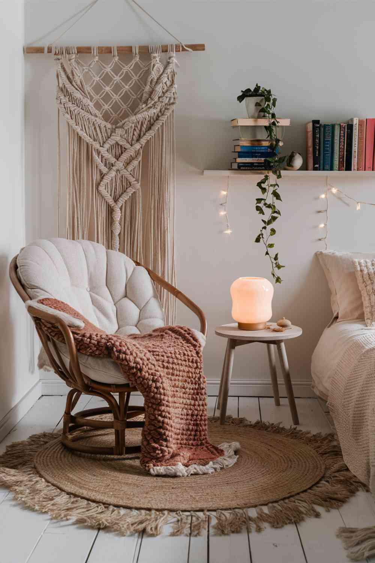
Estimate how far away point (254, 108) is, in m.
3.055
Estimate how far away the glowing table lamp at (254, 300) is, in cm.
288.5
